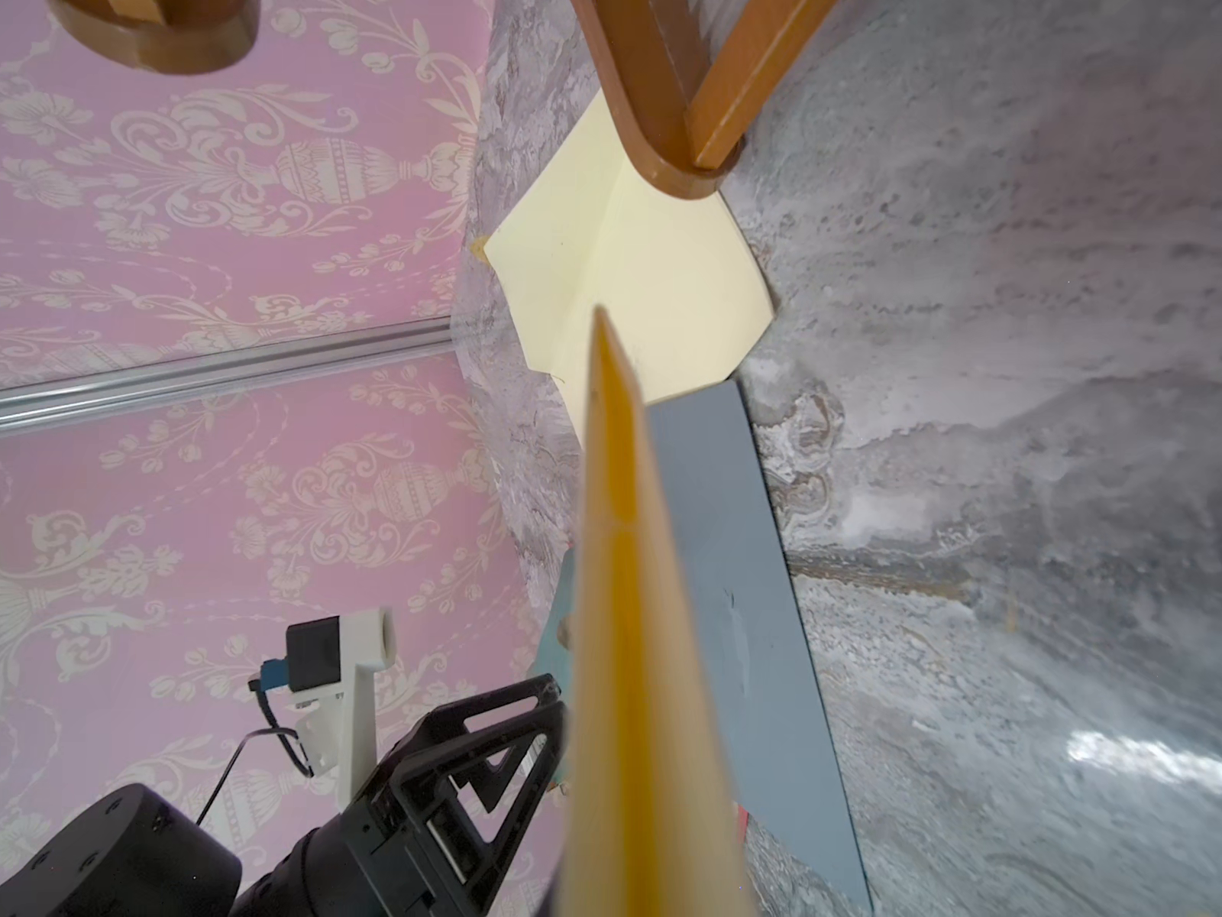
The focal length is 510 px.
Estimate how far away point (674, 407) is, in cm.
25.9
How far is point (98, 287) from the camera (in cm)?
48.9
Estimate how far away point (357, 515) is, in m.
0.713
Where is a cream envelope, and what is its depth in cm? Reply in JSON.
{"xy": [596, 240], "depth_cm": 28.1}
